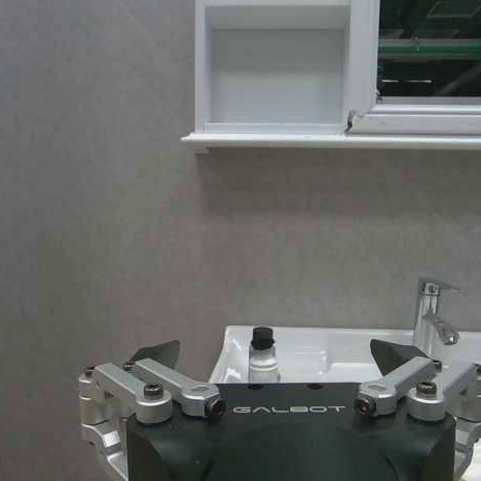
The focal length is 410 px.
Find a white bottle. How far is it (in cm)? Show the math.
Pixel: (263, 363)
Endpoints: (249, 355), (275, 355)
Apparent span = 275 − 249 = 26 px
Actual span ≈ 3.4 cm
Depth = focal length × actual span ÷ apparent span = 410 × 3.4 ÷ 26 = 53.6 cm
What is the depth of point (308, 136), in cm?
71.1
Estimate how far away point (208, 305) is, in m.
0.88
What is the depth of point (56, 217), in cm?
87.1
